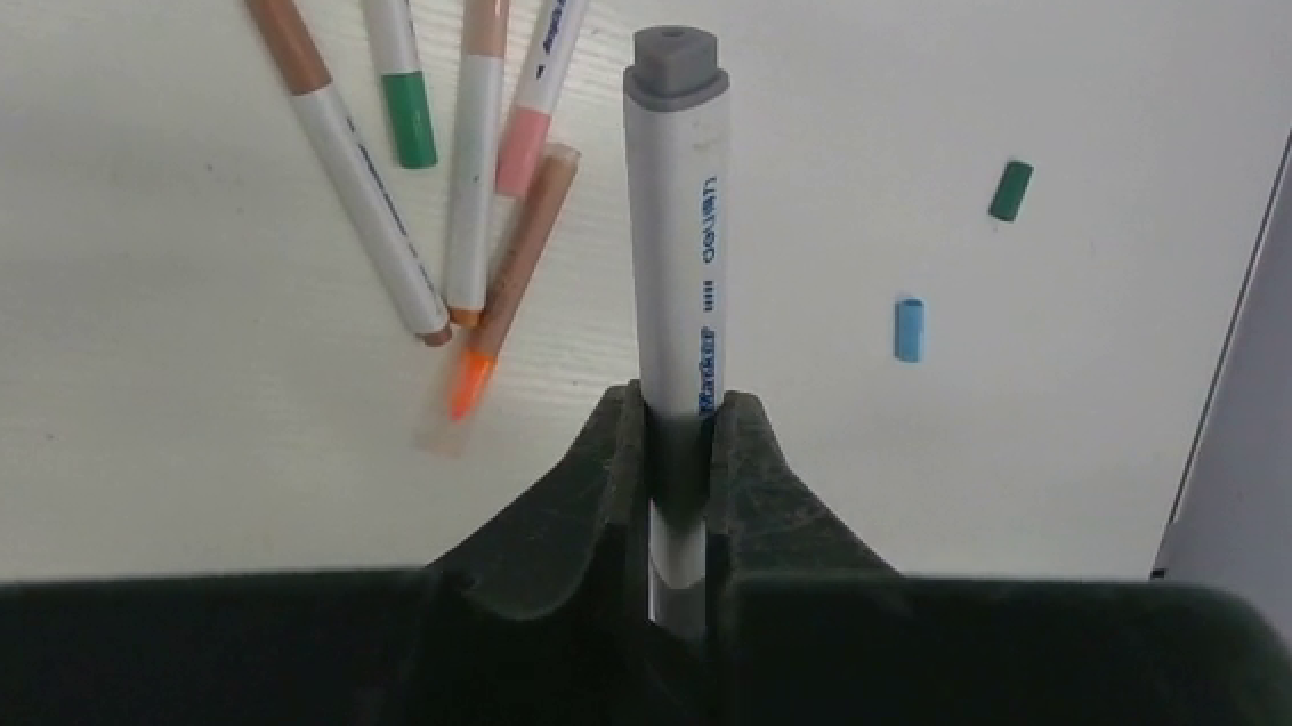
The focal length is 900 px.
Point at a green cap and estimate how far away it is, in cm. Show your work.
Location: (405, 90)
Edge pixels: (401, 75), (420, 167)
Size in pixels = sqrt((420 - 401)^2 + (167 - 75)^2) = 94 px
True size: about 2.9 cm
Depth = focal length * true size / size in pixels = 900 * 2.9 / 94 = 27.8 cm
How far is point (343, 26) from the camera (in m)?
0.272
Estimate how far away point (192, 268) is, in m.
0.265
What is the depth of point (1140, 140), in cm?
52.2
